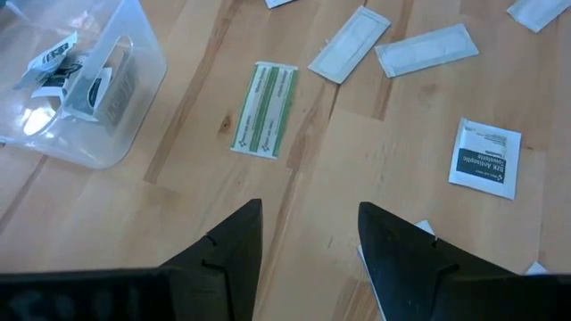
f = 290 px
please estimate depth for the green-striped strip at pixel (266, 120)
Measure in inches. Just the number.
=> 10
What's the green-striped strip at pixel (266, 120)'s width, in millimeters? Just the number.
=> 41
